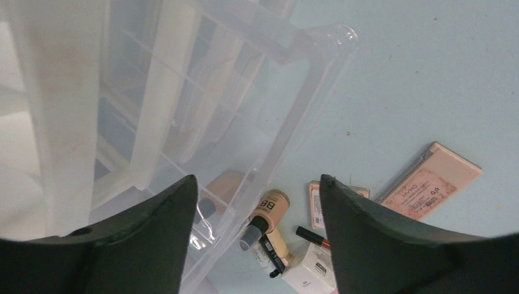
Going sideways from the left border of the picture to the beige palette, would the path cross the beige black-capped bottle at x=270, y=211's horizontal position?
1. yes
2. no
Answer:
1. yes
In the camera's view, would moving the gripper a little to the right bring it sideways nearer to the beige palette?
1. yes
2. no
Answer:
1. yes
